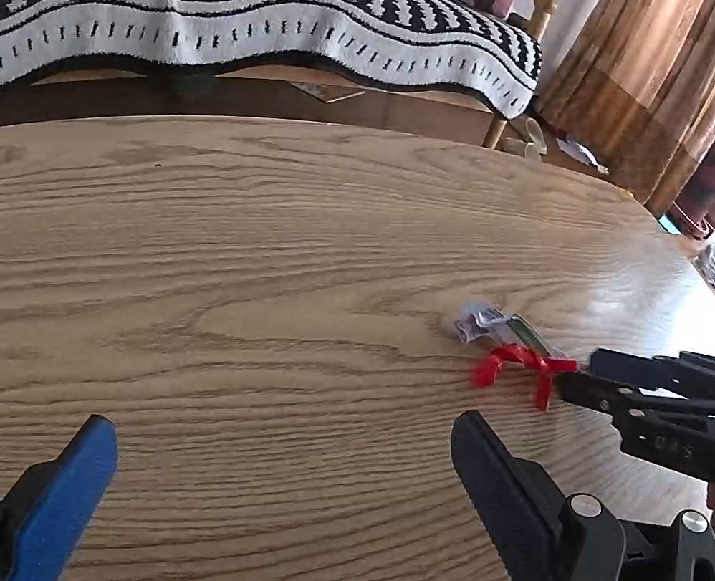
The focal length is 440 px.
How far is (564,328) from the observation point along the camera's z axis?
284 mm

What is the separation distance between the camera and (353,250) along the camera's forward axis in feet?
0.86

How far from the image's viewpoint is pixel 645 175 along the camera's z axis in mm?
1653

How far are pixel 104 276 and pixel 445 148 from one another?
0.32m

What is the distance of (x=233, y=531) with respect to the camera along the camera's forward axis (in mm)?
143

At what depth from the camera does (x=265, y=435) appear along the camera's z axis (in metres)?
0.17

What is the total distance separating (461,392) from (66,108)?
2.677 feet

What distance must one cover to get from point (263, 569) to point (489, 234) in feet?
0.89

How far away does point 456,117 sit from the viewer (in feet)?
4.53

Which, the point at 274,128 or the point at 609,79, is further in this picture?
the point at 609,79

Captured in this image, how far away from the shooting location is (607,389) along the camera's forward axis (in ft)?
0.67

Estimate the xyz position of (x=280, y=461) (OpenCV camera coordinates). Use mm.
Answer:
(-29, 69, 167)

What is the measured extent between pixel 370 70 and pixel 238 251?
738 mm

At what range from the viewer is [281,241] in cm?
24.8

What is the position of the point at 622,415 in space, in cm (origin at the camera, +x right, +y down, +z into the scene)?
(13.5, 5.9, 18.5)

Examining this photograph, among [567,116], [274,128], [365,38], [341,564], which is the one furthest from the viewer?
[567,116]

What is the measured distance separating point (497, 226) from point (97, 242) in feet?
0.93

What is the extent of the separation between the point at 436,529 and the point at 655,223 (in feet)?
1.80

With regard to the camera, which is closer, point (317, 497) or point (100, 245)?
point (317, 497)

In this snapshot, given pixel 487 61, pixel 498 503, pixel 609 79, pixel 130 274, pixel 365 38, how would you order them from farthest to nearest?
pixel 609 79 > pixel 487 61 > pixel 365 38 > pixel 130 274 > pixel 498 503

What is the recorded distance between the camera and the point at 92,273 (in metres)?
0.19

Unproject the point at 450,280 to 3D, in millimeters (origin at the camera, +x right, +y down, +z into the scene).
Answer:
(58, -6, 273)

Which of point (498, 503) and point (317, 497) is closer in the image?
point (498, 503)
